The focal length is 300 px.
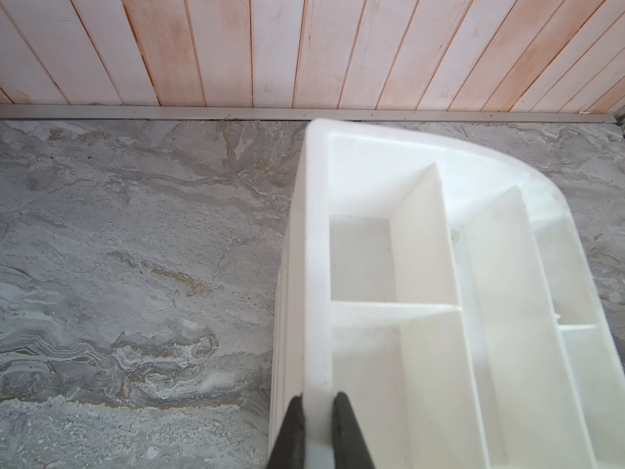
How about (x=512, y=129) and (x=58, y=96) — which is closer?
(x=58, y=96)

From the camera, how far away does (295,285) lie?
0.120 meters

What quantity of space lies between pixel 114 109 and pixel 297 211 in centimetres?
42.1

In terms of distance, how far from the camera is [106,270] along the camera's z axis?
1.110 feet

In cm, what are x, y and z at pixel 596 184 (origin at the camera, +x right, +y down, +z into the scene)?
(48.8, -8.0, 50.0)

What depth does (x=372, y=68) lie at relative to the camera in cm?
44.2

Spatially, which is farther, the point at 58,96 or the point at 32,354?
the point at 58,96

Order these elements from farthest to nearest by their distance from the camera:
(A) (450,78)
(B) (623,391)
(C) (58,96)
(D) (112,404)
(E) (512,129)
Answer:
(E) (512,129), (A) (450,78), (C) (58,96), (D) (112,404), (B) (623,391)

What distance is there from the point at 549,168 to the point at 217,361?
0.582 metres

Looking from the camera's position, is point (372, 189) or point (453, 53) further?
point (453, 53)

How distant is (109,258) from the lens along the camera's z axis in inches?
13.52

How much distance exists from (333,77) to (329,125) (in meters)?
0.354

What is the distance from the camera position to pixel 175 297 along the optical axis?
33.8cm

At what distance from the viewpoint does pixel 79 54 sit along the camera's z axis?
14.72 inches

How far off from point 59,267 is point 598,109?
929 mm

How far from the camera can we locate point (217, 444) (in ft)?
0.963

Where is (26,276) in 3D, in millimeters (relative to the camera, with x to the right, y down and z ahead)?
(-307, 42, 325)

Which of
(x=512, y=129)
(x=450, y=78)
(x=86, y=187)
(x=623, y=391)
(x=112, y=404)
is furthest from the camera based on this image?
(x=512, y=129)

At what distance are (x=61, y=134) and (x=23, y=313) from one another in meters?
0.213

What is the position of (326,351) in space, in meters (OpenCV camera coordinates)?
(0.005, 0.035, 0.094)

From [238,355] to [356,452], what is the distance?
0.283 metres

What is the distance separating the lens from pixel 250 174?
408 mm

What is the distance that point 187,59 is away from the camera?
1.303ft
